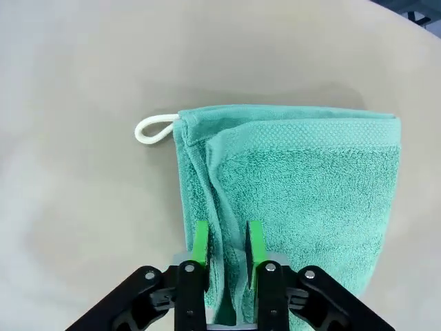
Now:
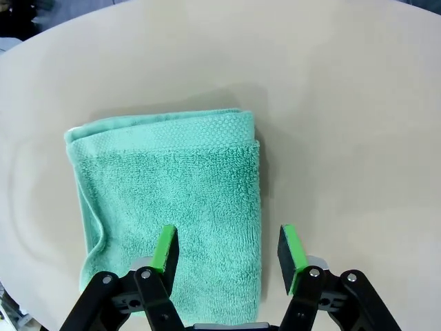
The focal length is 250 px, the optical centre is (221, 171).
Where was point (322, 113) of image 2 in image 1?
[411, 117]
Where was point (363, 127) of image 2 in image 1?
[428, 128]
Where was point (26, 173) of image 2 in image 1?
[24, 190]
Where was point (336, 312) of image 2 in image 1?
on the gripper
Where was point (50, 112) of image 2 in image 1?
[88, 92]
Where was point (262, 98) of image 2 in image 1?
[380, 103]
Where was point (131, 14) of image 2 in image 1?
out of view
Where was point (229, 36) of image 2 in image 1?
[359, 44]
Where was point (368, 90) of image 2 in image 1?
[431, 103]
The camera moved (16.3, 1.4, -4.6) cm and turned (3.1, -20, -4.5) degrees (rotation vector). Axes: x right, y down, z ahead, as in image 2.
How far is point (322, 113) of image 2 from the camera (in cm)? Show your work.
Match in image 1: (411, 117)
Lens distortion: too large to triangulate
Estimated depth ≈ 15.8 cm
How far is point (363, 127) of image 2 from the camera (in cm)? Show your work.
Match in image 1: (428, 128)
Lens distortion: too large to triangulate
Estimated depth ≈ 15.1 cm
